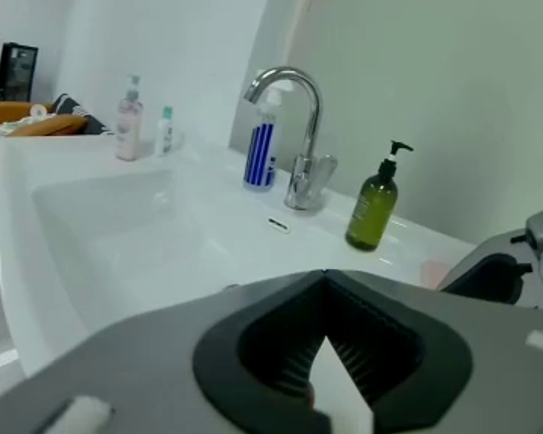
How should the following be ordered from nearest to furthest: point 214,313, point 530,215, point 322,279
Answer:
point 214,313 → point 322,279 → point 530,215

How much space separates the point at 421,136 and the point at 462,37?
0.982ft

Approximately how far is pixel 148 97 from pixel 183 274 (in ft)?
2.318

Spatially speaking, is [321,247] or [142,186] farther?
[142,186]

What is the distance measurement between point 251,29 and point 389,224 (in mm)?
587

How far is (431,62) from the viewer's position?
0.396m

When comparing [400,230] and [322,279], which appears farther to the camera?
[400,230]

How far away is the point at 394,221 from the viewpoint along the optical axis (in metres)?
0.409

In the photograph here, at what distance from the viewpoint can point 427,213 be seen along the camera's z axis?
1.748 feet

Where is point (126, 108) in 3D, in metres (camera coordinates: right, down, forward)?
(-0.338, -0.223, 0.456)

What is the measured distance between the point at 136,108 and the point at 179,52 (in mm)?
342

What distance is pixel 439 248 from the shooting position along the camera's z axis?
1.212 feet

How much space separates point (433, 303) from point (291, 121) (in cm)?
67.3

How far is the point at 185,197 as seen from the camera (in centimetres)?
54.5

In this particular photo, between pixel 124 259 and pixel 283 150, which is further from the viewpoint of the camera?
pixel 283 150

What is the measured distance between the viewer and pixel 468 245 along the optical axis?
0.350 meters

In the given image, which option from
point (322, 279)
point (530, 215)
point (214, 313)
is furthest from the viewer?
point (530, 215)

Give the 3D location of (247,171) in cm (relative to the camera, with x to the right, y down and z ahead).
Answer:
(-5.2, -9.3, 48.0)

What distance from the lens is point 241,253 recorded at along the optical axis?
486mm

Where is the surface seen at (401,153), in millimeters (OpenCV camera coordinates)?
(341, -159, 520)

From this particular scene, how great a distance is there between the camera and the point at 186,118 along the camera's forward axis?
68.2 centimetres

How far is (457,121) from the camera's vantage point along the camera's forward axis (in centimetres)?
41.4

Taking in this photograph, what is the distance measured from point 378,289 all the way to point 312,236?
0.325m
